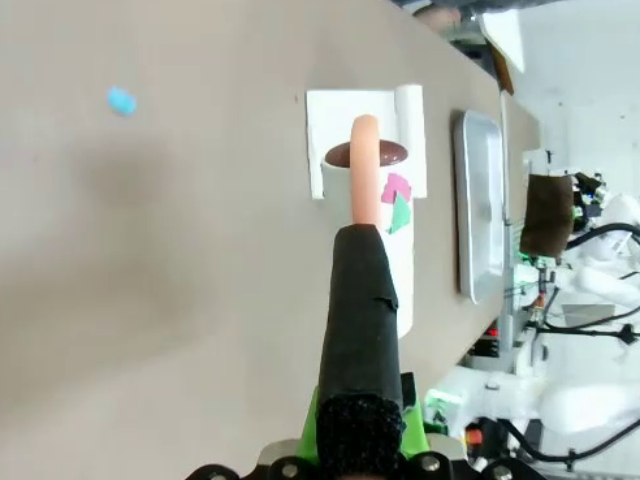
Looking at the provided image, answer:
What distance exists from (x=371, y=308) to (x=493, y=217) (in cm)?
97.3

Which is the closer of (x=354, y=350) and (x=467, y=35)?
(x=354, y=350)

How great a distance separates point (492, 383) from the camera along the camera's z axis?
1031 millimetres

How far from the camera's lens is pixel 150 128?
0.288 metres

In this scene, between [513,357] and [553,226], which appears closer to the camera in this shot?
[553,226]

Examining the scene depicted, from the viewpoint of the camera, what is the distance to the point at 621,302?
1.861 metres

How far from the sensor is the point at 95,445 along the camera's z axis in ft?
0.822

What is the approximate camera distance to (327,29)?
457 millimetres

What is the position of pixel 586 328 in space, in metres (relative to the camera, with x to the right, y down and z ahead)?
(1.469, 0.477, 2.293)

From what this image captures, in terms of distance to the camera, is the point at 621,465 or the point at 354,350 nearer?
the point at 354,350

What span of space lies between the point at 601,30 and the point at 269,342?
390.6cm

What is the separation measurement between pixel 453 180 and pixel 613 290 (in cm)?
159.2

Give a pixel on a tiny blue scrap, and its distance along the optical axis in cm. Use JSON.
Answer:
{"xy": [121, 100], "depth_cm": 26.8}

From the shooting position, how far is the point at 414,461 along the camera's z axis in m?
0.099

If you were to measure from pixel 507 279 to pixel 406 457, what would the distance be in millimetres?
2151

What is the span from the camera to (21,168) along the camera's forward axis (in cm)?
21.6

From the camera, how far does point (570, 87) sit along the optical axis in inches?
129.16

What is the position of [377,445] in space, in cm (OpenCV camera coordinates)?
(1.3, 4.6, 9.9)
